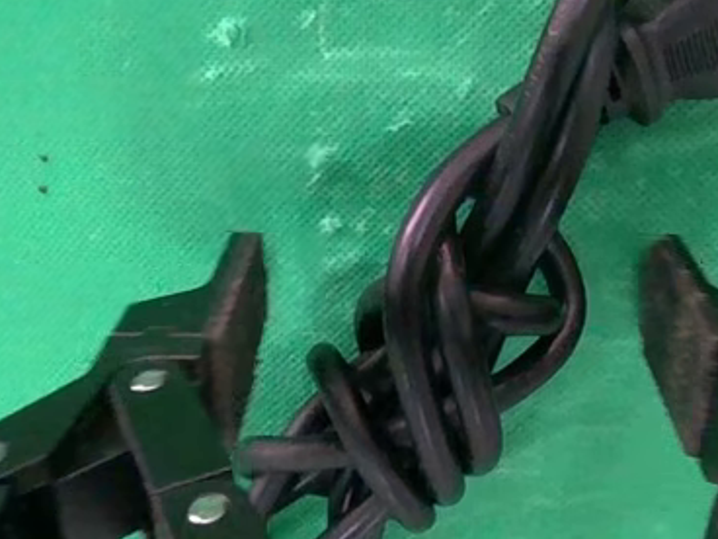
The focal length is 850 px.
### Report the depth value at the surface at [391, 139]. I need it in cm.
14 centimeters

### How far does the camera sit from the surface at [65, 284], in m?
0.17 meters

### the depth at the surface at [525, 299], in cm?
13 centimeters

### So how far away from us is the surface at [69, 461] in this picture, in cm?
11 centimeters

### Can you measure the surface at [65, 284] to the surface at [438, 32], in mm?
86 millimeters

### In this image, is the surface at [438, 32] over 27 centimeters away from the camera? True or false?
false

